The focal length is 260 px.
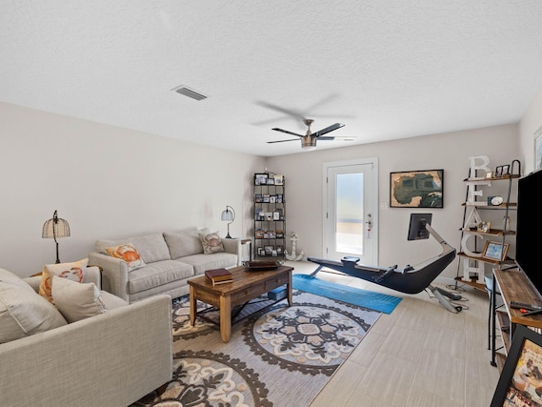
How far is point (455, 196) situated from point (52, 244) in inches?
233

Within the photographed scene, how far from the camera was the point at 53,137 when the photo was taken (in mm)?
3266

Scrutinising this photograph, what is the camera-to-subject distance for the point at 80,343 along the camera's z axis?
4.85 feet

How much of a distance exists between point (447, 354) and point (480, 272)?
1993mm

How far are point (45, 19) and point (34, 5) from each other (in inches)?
4.8

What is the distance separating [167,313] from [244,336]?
3.52 feet

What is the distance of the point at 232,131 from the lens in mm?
4166

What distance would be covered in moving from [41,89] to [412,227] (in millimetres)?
4550

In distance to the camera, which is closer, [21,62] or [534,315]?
[534,315]

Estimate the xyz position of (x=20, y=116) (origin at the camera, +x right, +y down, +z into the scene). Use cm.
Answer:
(-296, -102, 300)

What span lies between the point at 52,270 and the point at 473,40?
12.5 feet

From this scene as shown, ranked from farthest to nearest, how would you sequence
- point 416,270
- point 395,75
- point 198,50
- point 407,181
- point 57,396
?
point 407,181
point 416,270
point 395,75
point 198,50
point 57,396

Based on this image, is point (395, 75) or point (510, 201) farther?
point (510, 201)

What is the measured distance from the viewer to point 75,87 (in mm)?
2520

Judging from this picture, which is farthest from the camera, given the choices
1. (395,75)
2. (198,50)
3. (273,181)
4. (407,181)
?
(273,181)

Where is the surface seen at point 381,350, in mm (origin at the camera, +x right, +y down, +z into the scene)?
(1031, 1375, 2494)

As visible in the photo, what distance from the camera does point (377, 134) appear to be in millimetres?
4455

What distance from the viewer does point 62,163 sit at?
335 cm

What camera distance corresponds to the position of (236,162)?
5903 millimetres

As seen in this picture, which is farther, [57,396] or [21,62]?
[21,62]

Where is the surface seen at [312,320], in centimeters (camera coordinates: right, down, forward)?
(48, 135, 305)

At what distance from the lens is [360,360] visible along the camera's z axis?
2330 millimetres

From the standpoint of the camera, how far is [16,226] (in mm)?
2978
